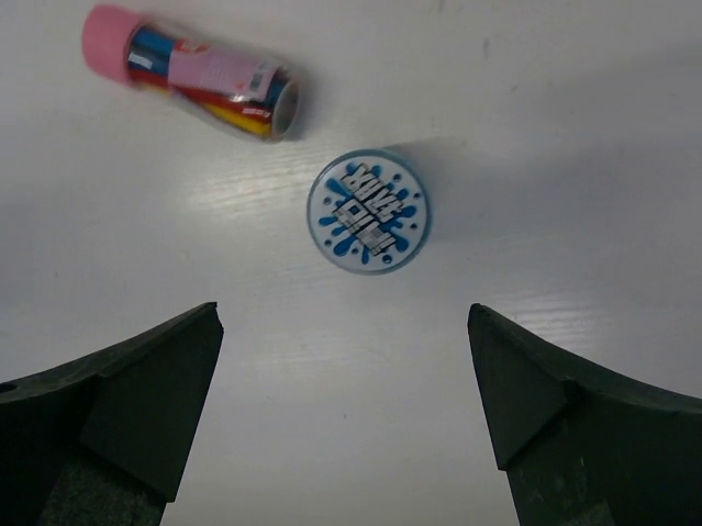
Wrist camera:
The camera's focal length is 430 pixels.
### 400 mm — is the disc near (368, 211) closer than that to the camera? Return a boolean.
True

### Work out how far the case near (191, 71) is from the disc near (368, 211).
Around 128 mm

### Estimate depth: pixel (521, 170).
Around 264 mm

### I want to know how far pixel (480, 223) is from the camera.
Around 276 mm

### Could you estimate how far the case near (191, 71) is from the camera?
Around 237 mm

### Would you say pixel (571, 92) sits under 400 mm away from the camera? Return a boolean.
True

